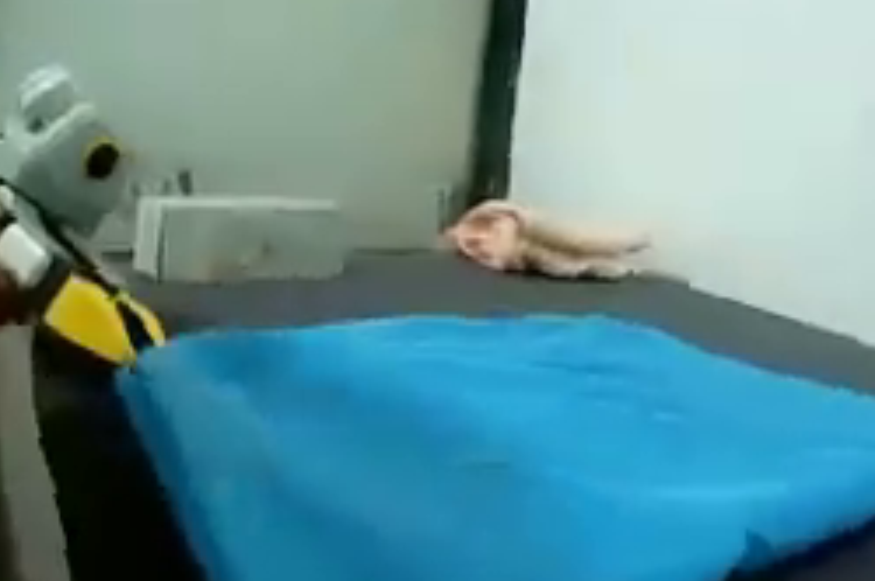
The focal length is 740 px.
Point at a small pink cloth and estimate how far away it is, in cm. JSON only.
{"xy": [509, 239], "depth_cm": 77.5}
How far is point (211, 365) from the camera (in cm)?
28.1
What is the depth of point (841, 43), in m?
0.634
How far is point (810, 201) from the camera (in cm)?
70.3
